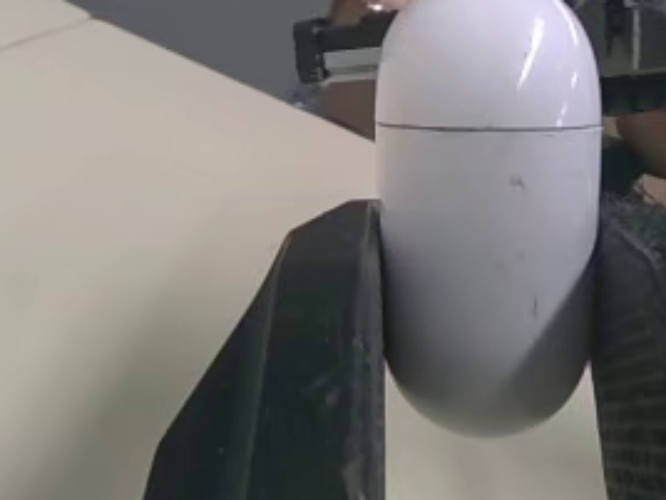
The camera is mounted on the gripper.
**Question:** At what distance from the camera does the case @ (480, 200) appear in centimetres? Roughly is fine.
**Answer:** Around 8 cm.

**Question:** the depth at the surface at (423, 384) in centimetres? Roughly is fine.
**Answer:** That's 9 cm.

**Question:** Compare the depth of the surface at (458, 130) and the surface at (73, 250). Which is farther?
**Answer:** The surface at (73, 250) lies farther out.

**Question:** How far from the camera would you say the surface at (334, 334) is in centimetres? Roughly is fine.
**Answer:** 7 cm, roughly.

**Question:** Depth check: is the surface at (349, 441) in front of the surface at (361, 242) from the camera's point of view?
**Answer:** Yes

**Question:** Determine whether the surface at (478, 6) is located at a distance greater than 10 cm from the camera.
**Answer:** No

